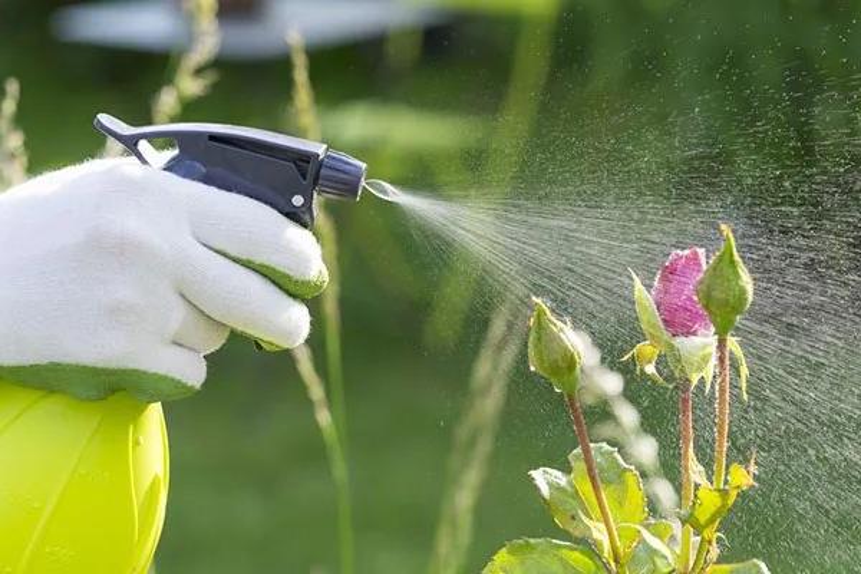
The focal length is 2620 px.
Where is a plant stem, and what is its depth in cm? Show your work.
Location: (722, 412)
Endpoints: (719, 487), (723, 337)
Apparent size = sqrt((723 - 719)^2 + (487 - 337)^2) = 150 px
Actual size: about 5.4 cm
Depth = focal length * actual size / apparent size = 2620 * 5.4 / 150 = 94.3 cm
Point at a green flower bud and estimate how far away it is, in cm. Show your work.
Location: (725, 286)
Endpoints: (722, 336), (728, 226)
Apparent size = sqrt((728 - 722)^2 + (336 - 226)^2) = 110 px
Actual size: about 3.9 cm
Depth = focal length * actual size / apparent size = 2620 * 3.9 / 110 = 92.9 cm
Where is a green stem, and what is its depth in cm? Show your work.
Location: (333, 320)
Endpoints: (322, 203), (345, 449)
Apparent size = sqrt((345 - 322)^2 + (449 - 203)^2) = 247 px
Actual size: about 14.6 cm
Depth = focal length * actual size / apparent size = 2620 * 14.6 / 247 = 154.9 cm
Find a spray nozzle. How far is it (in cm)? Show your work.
Location: (248, 162)
Endpoints: (96, 128), (360, 188)
Apparent size = sqrt((360 - 96)^2 + (188 - 128)^2) = 271 px
Actual size: about 10.6 cm
Depth = focal length * actual size / apparent size = 2620 * 10.6 / 271 = 102.5 cm
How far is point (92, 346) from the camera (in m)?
1.00
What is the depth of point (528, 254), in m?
1.16
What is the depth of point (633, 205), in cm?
118.0
